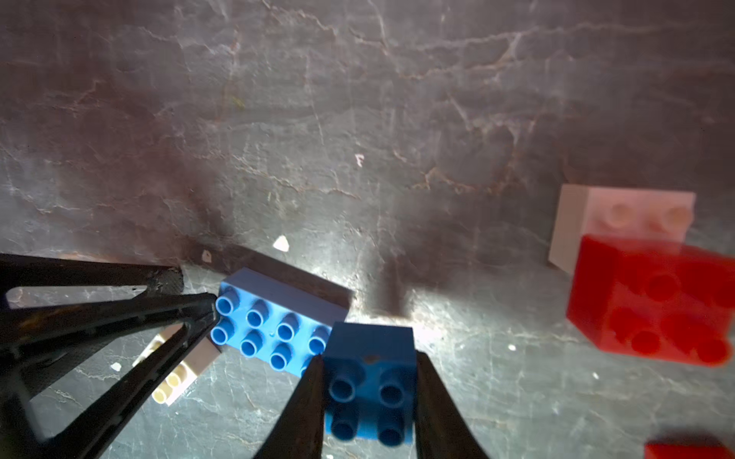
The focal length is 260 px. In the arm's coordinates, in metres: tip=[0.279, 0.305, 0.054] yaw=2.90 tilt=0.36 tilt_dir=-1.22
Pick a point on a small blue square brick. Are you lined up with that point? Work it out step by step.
Small blue square brick: at (369, 393)
Spot straight below the gripper: (364, 372)
Offset right in the image ≈ 0.003 m
Offset up in the image ≈ -0.001 m
Image right, in the arm's axes = (cos(yaw), sin(yaw)) = (cos(2.90), sin(2.90)) = (-0.971, 0.239)
Image up, in the arm's axes = (-sin(yaw), cos(yaw)) = (-0.239, -0.971)
Move = offset right × image right + offset up × image up = 0.003 × (-0.971, 0.239) + (-0.001) × (-0.239, -0.971) = (-0.003, 0.002) m
Goal = tip + move = (0.279, 0.305) + (-0.003, 0.002) = (0.276, 0.307) m
Distance to move = √((-0.003)² + 0.002²) = 0.004 m
Lined up (within 0.02 m)? 0.004 < 0.02, so yes
